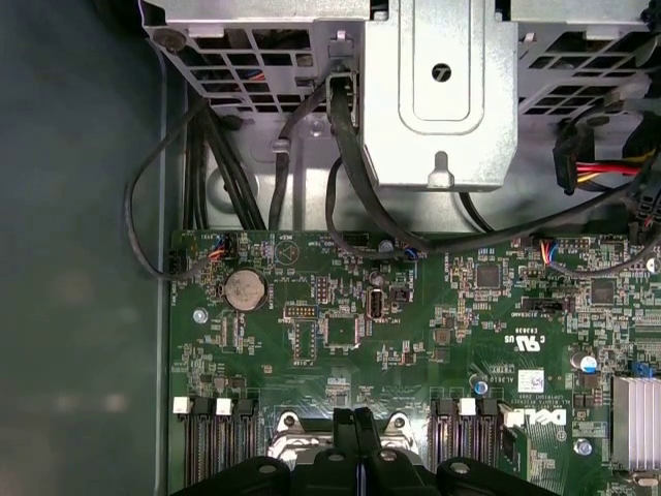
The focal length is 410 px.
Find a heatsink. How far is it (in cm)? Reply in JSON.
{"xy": [636, 397], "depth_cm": 19.4}
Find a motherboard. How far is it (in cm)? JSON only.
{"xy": [503, 362], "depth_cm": 20.6}
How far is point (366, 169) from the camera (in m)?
0.138
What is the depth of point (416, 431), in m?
0.205
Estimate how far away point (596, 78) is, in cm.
16.8
